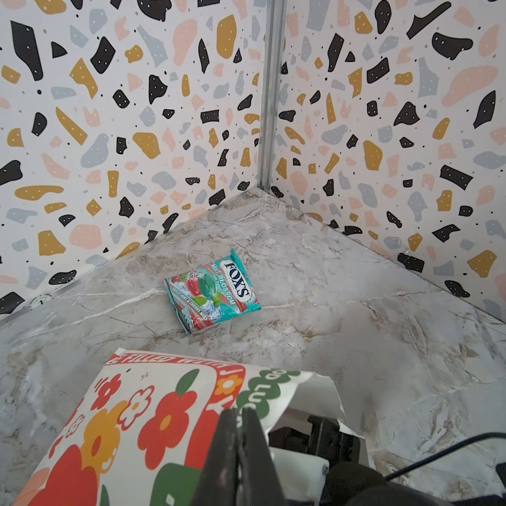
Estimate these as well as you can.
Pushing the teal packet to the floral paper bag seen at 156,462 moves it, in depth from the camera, closer
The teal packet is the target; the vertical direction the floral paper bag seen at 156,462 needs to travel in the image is up.
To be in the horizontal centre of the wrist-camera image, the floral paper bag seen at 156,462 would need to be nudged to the right.
